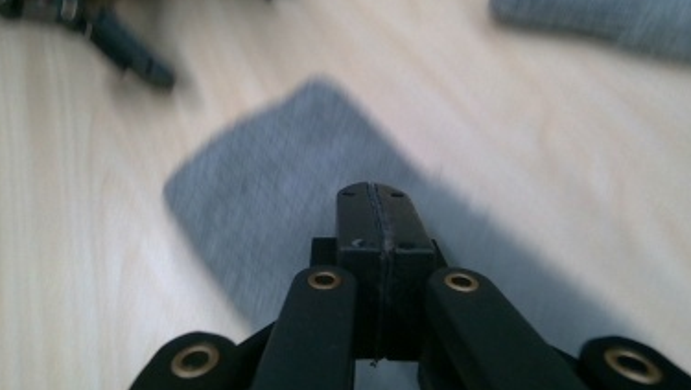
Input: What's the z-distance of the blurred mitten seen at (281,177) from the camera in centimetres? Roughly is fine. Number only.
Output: 16
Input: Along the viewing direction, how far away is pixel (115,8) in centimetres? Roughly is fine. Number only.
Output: 23
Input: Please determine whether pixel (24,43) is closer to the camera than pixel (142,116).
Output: no
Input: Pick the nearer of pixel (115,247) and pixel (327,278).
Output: pixel (327,278)
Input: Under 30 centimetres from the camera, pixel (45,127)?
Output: yes
